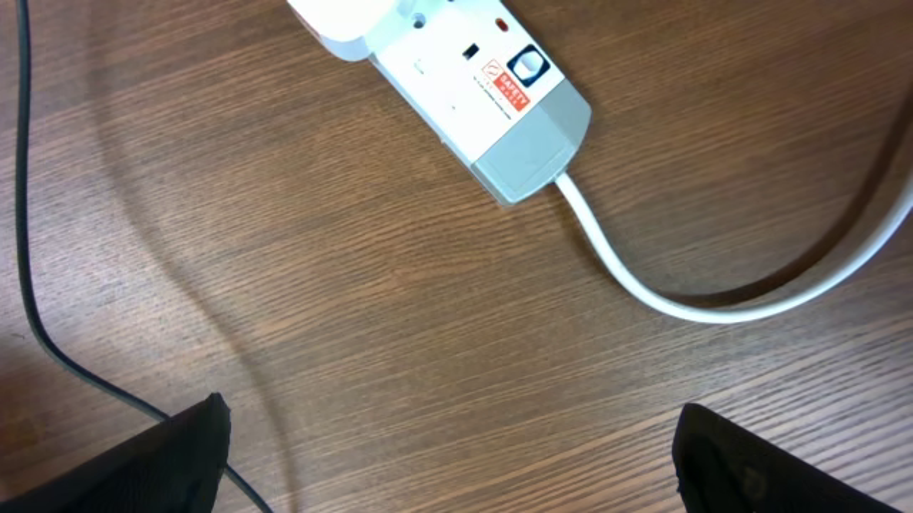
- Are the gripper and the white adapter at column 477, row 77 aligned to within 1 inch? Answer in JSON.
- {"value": false}
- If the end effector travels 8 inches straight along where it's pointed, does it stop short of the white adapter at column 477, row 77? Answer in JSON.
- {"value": false}
